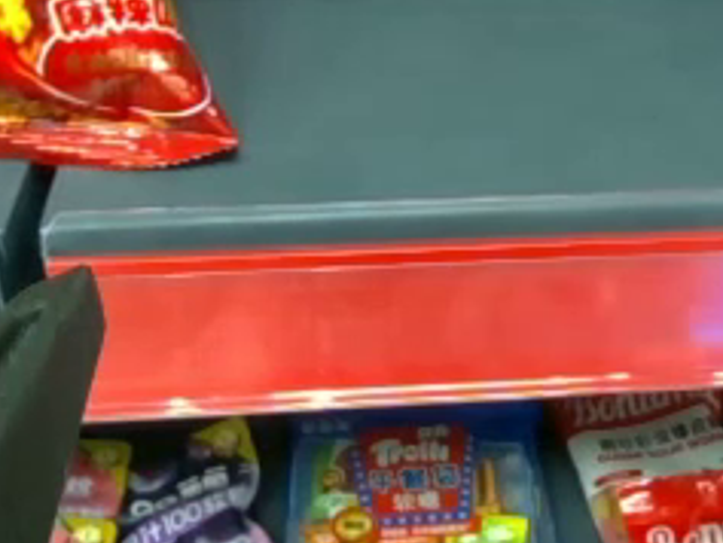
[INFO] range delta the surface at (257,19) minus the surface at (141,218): 8.1 cm
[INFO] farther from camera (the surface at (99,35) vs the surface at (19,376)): the surface at (99,35)
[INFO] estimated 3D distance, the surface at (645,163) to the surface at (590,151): 1.5 cm
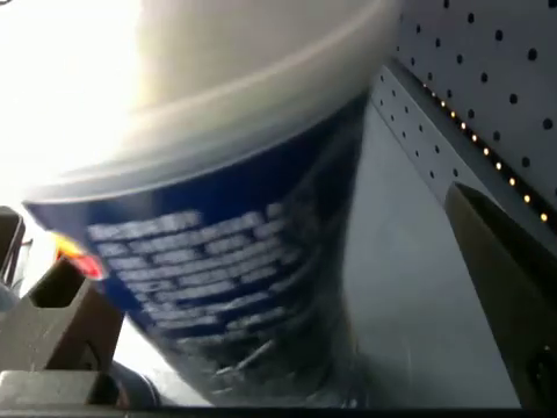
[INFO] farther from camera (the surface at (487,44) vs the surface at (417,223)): the surface at (417,223)
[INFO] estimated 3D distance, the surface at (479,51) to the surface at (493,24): 1.8 cm
